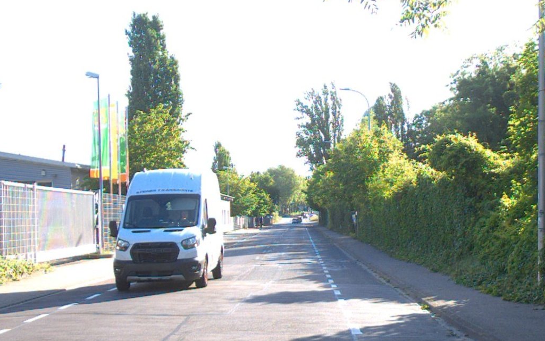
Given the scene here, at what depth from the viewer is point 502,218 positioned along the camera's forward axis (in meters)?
20.1

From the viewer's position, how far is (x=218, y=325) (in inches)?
506

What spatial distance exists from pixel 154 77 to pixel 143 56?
80.4 inches

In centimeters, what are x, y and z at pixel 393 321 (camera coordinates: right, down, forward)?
(188, 222, 1310)

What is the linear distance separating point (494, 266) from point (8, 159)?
141ft

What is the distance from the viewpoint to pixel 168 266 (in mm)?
19285

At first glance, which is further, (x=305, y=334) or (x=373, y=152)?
(x=373, y=152)

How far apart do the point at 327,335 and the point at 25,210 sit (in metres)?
17.8

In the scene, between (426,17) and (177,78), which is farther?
(177,78)

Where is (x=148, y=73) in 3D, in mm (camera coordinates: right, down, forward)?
(-7937, -5922, 56273)

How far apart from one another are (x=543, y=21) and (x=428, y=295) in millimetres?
7270

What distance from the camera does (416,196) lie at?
31039 mm

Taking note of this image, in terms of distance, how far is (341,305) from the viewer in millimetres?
15548

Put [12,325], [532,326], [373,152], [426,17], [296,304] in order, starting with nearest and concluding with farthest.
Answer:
[426,17], [532,326], [12,325], [296,304], [373,152]

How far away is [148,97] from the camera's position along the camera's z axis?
56.2m

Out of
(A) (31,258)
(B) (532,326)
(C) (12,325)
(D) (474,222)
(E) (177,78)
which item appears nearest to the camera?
(B) (532,326)

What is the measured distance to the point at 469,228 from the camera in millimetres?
21940

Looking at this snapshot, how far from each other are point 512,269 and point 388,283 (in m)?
5.21

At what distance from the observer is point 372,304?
15921mm

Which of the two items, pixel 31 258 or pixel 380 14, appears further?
pixel 31 258

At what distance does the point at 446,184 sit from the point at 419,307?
9.70 metres

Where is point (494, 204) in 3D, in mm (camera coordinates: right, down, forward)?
(5617, 816, 21465)

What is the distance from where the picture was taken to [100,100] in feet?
127
